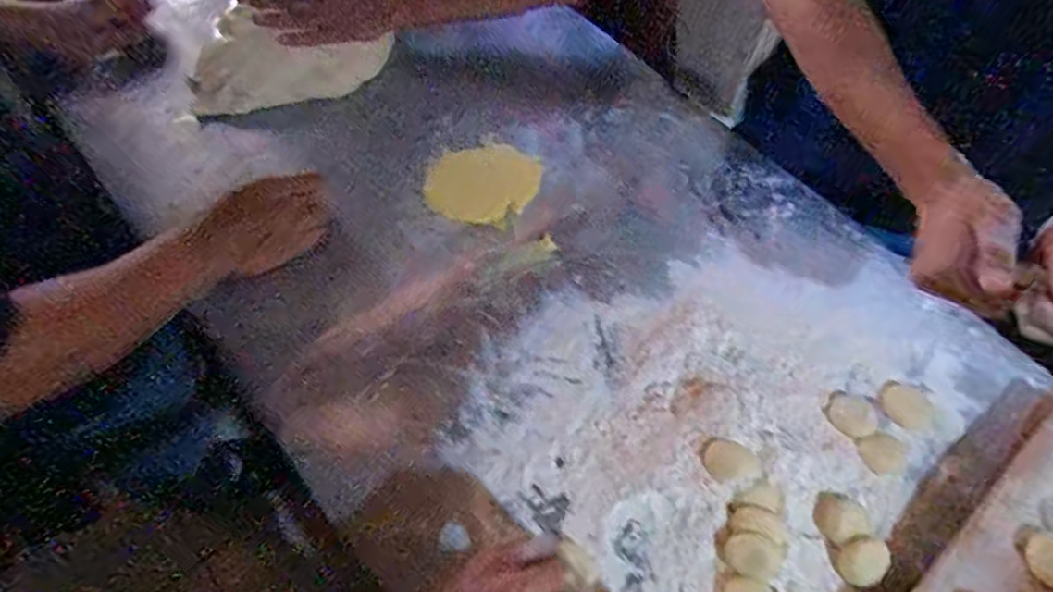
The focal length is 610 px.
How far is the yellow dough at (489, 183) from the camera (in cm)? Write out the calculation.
Edge pixels: (423, 182), (541, 182)
True size ≈ 13.5 cm
Size in pixels = 541 − 423 = 118 px
Depth = focal length × true size ÷ size in pixels = 610 × 13.5 ÷ 118 = 69.8 cm
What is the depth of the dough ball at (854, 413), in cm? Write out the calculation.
Edge pixels: (826, 415), (877, 415)
True size ≈ 5.0 cm
Size in pixels = 877 − 826 = 51 px
Depth = focal length × true size ÷ size in pixels = 610 × 5.0 ÷ 51 = 59.8 cm
